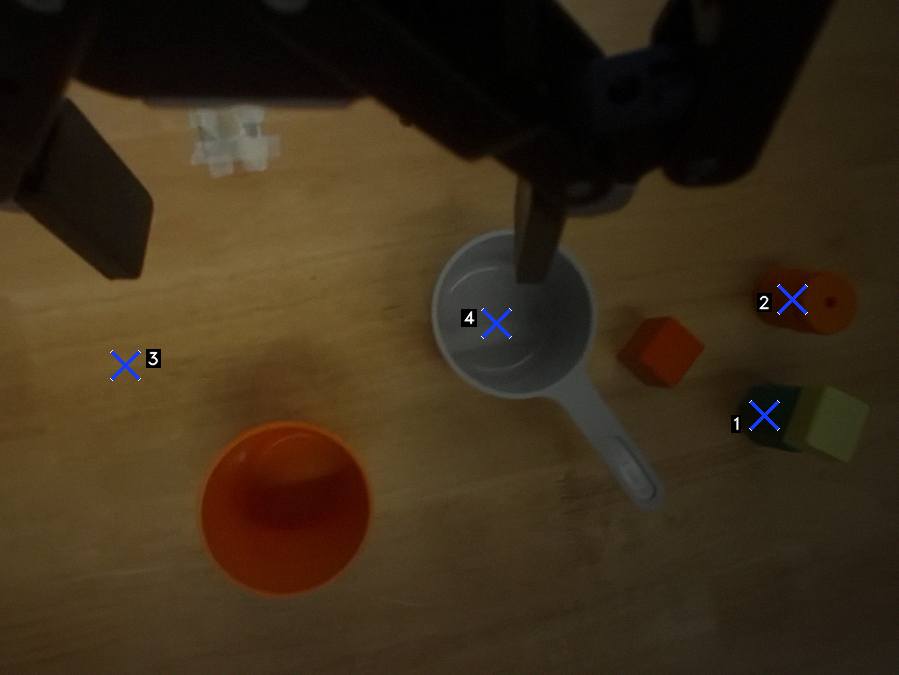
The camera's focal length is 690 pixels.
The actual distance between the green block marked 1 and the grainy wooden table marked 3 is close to 0.364 m.
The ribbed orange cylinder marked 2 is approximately 0.037 m in width.
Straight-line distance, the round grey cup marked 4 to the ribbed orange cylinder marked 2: 0.173 m.
